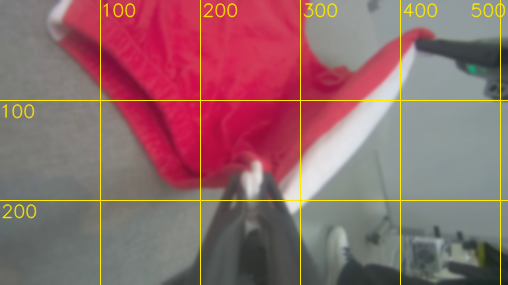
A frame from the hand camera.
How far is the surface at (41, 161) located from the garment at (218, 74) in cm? 12.6
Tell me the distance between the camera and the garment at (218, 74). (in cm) 18.9
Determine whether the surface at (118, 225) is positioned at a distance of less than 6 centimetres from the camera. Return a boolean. false
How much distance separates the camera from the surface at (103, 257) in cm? 13.9
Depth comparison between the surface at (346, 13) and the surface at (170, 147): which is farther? surface at (346, 13)
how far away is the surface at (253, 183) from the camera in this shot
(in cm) 8.9
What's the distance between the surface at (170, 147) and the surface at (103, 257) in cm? 7.9
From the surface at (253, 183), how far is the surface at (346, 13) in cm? 49.8
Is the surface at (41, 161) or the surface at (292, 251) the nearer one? surface at (292, 251)
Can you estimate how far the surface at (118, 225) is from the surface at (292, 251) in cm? 12.9
